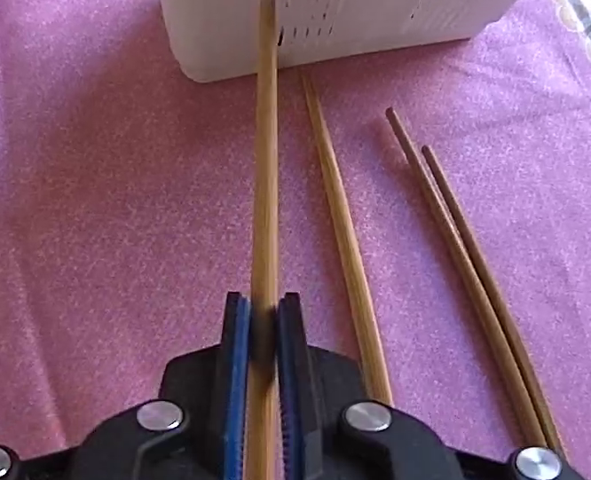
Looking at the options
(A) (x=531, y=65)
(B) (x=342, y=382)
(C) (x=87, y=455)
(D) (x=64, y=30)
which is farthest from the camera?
(A) (x=531, y=65)

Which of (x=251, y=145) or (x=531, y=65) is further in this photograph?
(x=531, y=65)

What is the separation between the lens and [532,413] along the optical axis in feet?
0.613

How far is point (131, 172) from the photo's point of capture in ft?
0.610

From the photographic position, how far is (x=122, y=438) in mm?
76

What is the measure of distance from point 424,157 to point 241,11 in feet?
0.295

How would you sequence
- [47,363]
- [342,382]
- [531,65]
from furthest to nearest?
1. [531,65]
2. [47,363]
3. [342,382]

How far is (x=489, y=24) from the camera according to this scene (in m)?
0.202

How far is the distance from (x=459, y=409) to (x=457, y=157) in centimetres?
9.5

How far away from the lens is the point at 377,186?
19.7cm

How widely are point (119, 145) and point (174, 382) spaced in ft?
0.386

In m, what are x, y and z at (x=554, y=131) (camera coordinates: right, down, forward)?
(0.113, -0.044, 0.214)

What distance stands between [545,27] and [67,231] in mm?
225

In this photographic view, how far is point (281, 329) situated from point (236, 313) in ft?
0.036

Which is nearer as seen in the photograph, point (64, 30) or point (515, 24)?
point (64, 30)

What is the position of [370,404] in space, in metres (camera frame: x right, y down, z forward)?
(0.012, 0.027, 0.086)

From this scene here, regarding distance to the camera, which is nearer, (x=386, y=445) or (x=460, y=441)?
(x=386, y=445)

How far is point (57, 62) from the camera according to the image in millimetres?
188

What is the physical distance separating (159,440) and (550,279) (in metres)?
0.174

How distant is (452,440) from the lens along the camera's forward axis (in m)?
0.184

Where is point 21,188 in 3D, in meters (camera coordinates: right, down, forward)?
(-0.098, -0.017, 0.178)

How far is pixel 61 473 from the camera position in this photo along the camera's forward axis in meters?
0.073

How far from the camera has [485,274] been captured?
19.5cm
